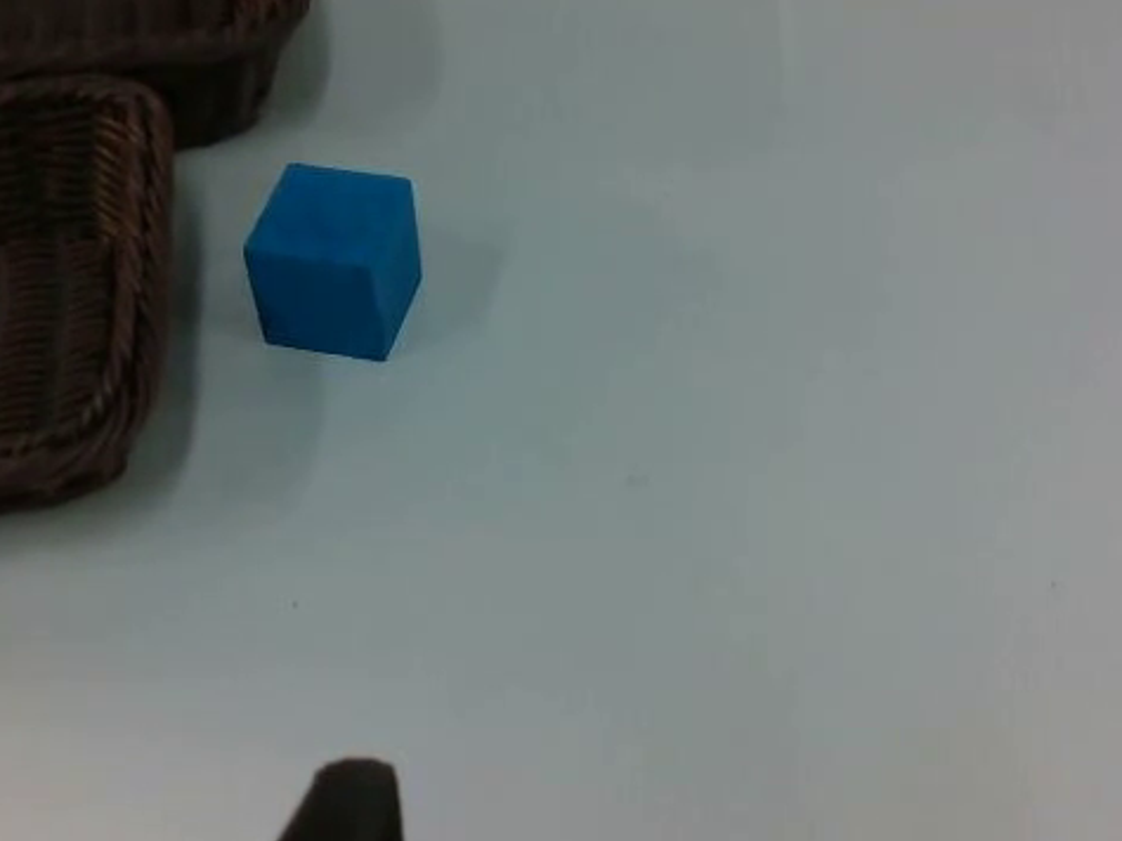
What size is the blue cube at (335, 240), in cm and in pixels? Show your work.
Actual span ≈ 6.8 cm
Opposite edges: (321, 354), (344, 171)
Span in the image = √((344 − 321)² + (354 − 171)²) = 184 px
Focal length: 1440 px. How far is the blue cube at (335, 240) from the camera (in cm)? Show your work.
Distance = focal length × actual span / span in the image = 1440 × 6.8 / 184 = 53.2 cm
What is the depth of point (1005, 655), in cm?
43.9
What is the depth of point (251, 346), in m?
0.548
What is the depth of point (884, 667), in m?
0.440
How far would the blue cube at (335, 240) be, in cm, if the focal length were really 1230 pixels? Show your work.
Distance = focal length × actual span / span in the image = 1230 × 6.8 / 184 = 45.5 cm
